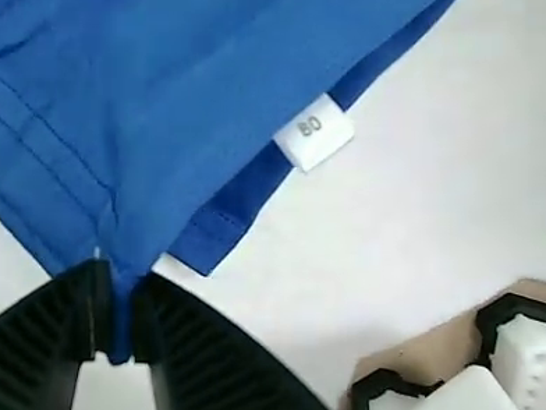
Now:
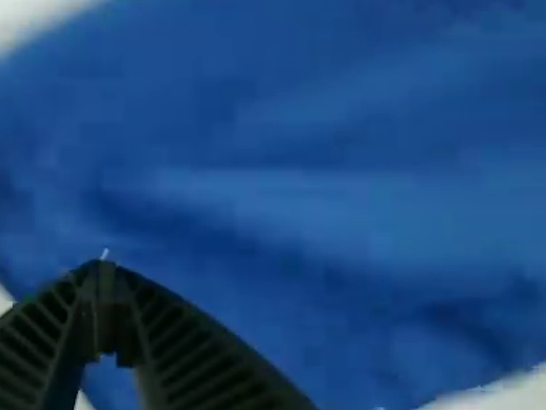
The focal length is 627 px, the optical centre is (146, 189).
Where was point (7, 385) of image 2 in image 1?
on the gripper
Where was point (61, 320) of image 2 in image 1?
on the gripper
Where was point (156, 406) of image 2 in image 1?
on the gripper
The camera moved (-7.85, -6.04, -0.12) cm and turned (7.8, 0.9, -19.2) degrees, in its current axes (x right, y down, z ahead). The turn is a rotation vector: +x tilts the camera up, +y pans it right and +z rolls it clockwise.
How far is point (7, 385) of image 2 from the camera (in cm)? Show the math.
Match in image 1: it moves with the camera, so can't triangulate
Depth ≈ 9.3 cm
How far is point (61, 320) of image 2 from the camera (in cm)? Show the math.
Match in image 1: it moves with the camera, so can't triangulate
Depth ≈ 11.3 cm
